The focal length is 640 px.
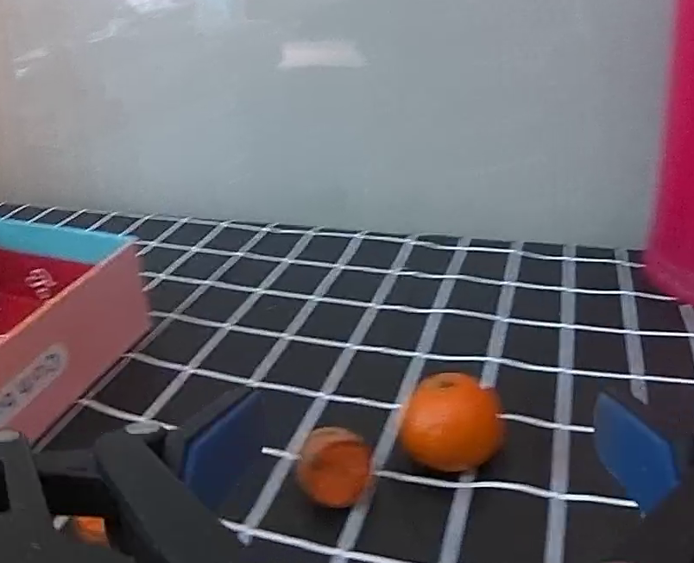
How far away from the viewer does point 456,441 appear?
24.6cm

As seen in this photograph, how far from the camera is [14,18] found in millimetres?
562

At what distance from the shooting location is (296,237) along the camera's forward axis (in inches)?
19.28

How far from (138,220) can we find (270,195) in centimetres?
11.9

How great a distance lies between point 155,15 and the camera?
1.689 feet

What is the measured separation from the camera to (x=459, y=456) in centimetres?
24.7

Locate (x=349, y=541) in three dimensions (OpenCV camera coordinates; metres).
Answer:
(-0.001, 0.098, 0.230)

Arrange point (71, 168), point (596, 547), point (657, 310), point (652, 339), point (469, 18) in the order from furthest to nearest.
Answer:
point (71, 168) > point (469, 18) > point (657, 310) > point (652, 339) > point (596, 547)

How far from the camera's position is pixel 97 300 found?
319 millimetres

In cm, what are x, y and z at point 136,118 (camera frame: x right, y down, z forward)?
(-19.8, -14.7, 56.2)

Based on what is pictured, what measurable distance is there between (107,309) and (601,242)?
14.21 inches

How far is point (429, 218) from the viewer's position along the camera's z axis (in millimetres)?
513

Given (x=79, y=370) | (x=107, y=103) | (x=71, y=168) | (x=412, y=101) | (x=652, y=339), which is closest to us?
(x=79, y=370)

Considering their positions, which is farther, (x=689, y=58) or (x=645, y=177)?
(x=645, y=177)

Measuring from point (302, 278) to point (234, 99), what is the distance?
0.624ft

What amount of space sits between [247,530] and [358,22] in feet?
1.235

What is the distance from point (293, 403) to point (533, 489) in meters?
0.122

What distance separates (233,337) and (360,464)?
0.148 meters

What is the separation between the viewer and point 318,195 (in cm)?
53.6

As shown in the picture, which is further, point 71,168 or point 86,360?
point 71,168

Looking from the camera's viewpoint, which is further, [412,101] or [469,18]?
[412,101]

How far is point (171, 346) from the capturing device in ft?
1.182

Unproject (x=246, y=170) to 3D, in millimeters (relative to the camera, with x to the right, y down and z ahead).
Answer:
(-88, -95, 548)
